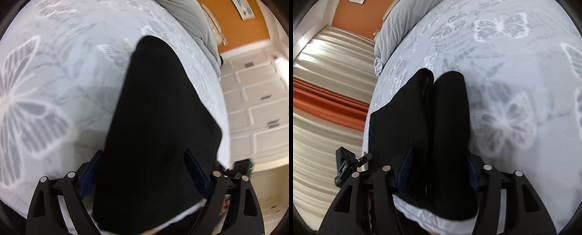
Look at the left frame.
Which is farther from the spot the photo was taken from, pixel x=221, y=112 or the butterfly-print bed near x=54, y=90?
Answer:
pixel x=221, y=112
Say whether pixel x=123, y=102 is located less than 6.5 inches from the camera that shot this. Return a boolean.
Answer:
True
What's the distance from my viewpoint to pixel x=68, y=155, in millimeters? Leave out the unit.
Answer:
82
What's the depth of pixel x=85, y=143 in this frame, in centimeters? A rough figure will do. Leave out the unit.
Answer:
10
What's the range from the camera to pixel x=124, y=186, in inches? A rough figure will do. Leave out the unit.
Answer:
4
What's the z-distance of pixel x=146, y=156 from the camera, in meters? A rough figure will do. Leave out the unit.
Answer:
0.11
